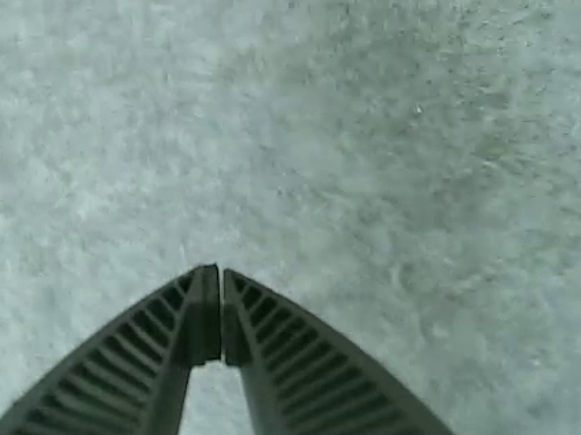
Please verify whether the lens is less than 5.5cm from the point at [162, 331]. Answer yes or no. No
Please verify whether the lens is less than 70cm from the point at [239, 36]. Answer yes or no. Yes
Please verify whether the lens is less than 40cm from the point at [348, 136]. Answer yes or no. Yes
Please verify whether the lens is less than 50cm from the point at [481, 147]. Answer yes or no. Yes
